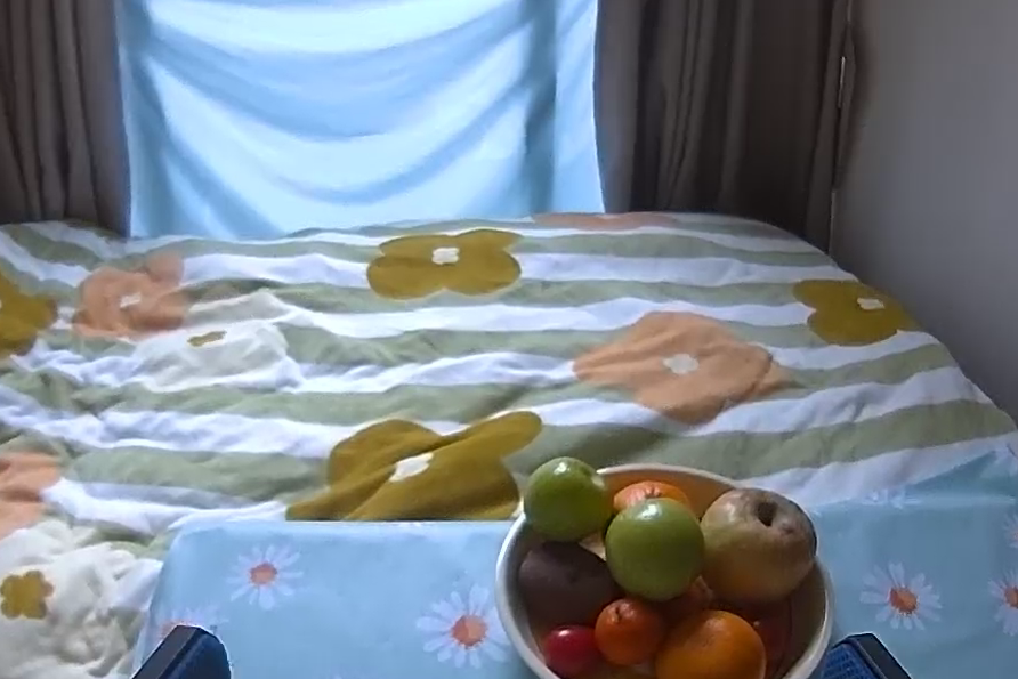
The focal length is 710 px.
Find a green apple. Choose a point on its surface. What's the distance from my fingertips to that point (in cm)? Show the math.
Where the fingertips would meet: at (527, 616), depth: about 13.1 cm
Green apple: at (654, 547), depth: about 35.8 cm
Forward = object depth - fingertip depth = 35.8 - 13.1 = 22.7 cm
Right of the fingertips: about 6.5 cm
Down from the fingertips: about 2.5 cm
Distance = sqrt(forward^2 + right^2 + down^2) = sqrt(22.7^2 + 6.5^2 + 2.5^2) = 23.7 cm
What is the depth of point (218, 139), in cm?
139.3
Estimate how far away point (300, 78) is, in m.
1.36
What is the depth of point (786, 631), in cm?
37.5
